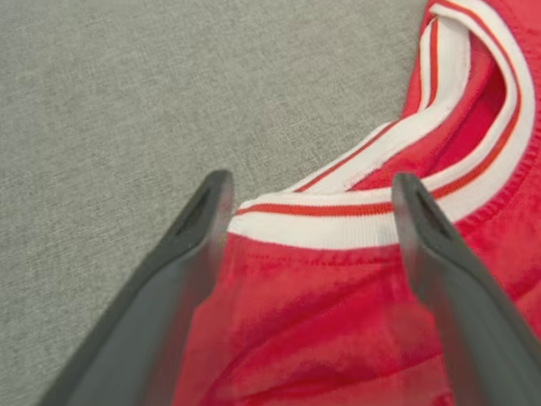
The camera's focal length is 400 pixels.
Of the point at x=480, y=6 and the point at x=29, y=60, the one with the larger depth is the point at x=29, y=60.
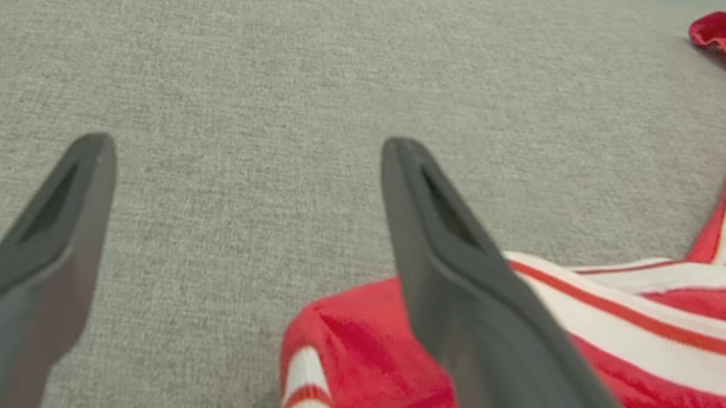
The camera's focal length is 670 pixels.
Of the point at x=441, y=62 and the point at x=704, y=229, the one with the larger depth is the point at x=441, y=62.
